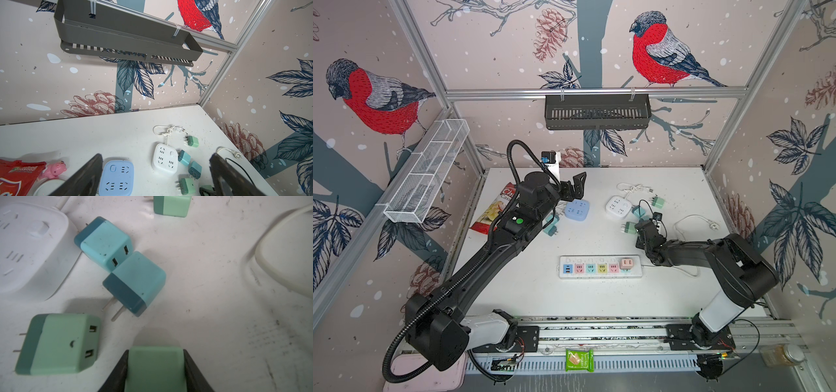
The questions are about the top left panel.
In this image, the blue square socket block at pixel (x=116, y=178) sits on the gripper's left.
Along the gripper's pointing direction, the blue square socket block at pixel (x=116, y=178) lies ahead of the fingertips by 5.4 in.
